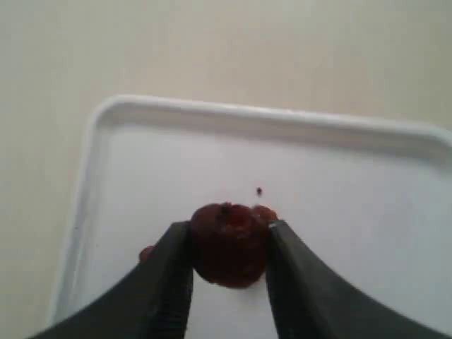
Prompt: How much does the wrist need to advance for the fingertips to be even with the white tray at x=361, y=187? No need to be exact.
Response: 0.11 meters

Prompt: Can you confirm the jaws are lined up with the white tray at x=361, y=187 to within 0.042 meters? Write 1 for yes and 0 for no.
Response: 0

